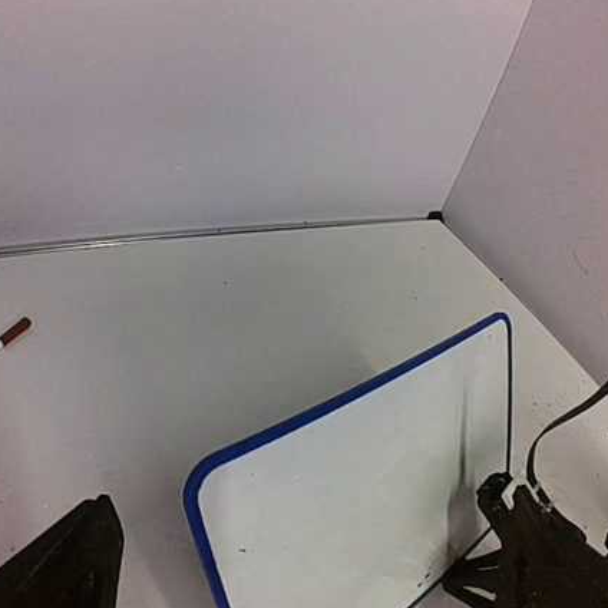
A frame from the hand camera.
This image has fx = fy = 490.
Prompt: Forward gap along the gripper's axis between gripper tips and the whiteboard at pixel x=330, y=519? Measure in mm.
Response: Approx. 110 millimeters.

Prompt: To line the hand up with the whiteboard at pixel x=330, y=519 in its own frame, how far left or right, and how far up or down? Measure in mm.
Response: 9 millimeters right, 145 millimeters down.

